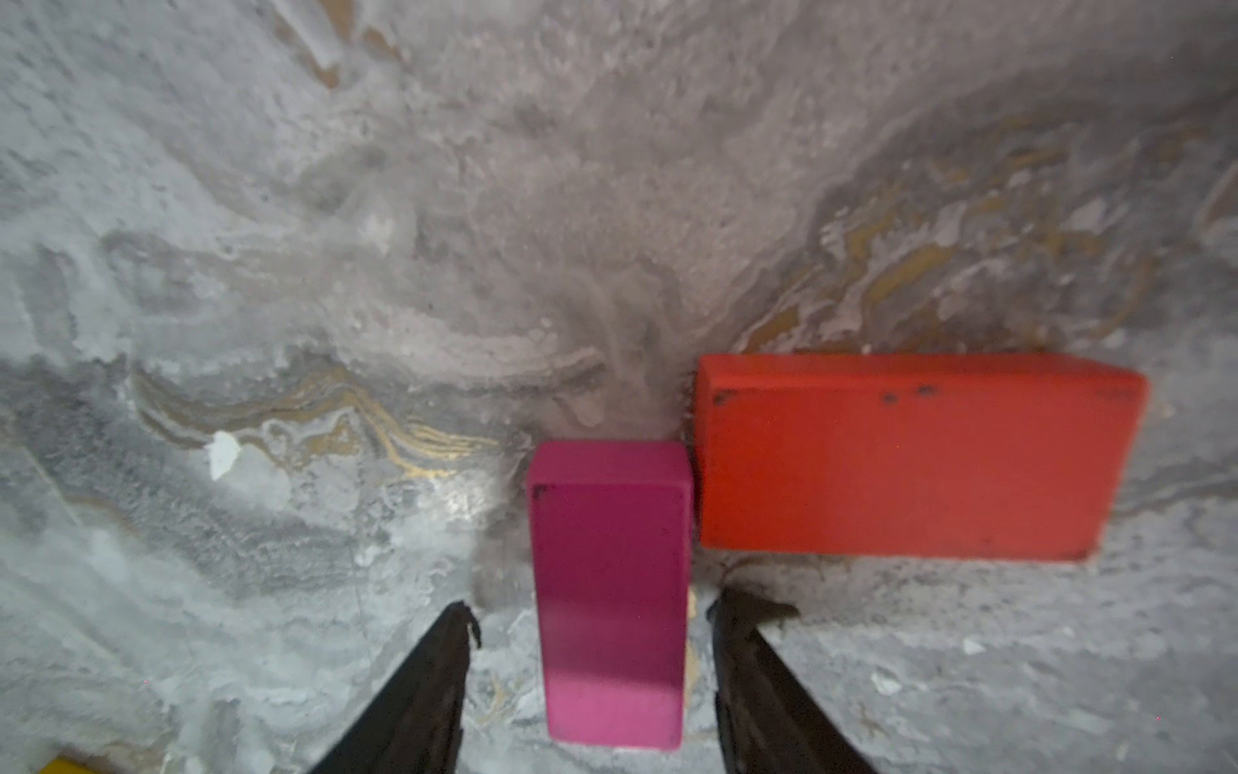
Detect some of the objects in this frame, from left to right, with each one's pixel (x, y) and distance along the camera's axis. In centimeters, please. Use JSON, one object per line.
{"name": "magenta rectangular block", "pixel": [610, 522], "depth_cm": 7.4}
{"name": "red rectangular block", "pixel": [1018, 456], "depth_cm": 6.3}

